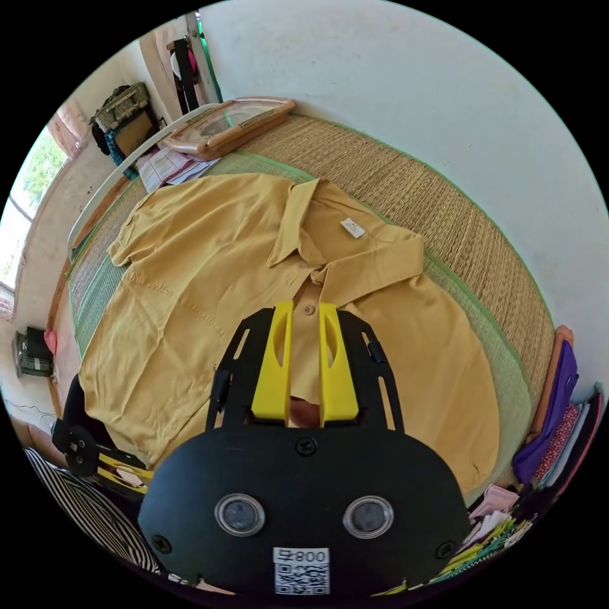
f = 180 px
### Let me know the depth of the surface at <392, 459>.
about 1.6 inches

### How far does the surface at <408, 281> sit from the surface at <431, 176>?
about 11.3 inches

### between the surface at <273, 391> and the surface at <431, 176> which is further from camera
the surface at <431, 176>

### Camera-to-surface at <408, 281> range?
about 7.9 inches

